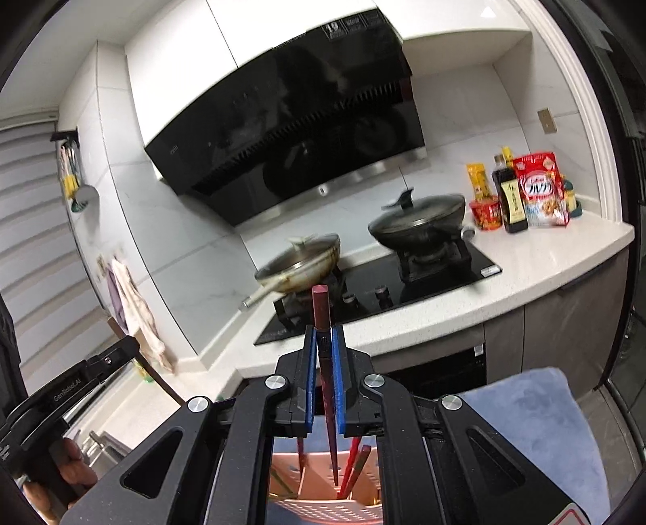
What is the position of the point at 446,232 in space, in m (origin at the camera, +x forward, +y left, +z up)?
(0.618, -0.331, 0.106)

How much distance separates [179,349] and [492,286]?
0.939m

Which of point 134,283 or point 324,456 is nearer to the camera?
point 324,456

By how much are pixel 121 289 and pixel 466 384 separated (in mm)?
1110

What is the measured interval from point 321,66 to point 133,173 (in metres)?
0.691

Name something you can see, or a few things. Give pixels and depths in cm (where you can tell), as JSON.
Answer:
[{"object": "blue mat", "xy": [537, 428]}, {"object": "dark red chopstick", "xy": [321, 311], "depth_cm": 11.7}]

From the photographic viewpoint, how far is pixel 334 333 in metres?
0.115

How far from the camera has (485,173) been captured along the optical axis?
0.840m

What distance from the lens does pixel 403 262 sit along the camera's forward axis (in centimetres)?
77.6

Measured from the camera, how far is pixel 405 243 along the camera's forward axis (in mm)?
669

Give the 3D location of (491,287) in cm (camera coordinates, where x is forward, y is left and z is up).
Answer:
(49.8, -39.6, -3.7)

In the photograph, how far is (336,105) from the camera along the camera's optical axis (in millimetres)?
649

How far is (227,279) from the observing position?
0.978 meters

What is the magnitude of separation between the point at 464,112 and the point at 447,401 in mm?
1136

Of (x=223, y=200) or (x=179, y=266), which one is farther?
(x=223, y=200)

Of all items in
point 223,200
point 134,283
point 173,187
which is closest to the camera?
point 134,283

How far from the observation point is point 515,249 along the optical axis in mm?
580

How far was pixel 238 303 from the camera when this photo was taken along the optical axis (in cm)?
100.0
